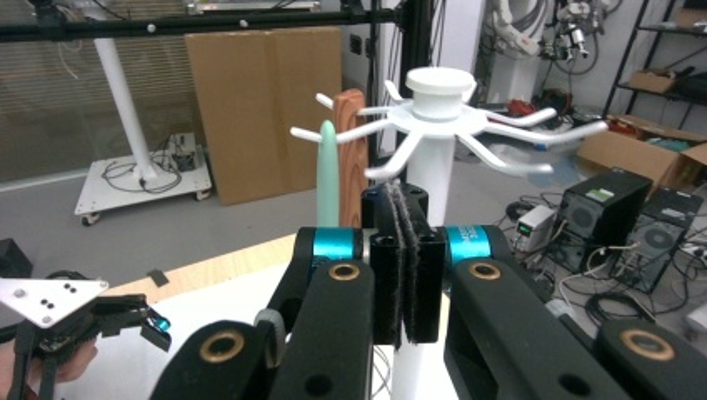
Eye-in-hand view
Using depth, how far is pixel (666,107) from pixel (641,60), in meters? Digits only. 0.378
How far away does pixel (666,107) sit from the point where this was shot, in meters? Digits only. 2.430
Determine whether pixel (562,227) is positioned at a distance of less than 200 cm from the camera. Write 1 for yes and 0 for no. 1
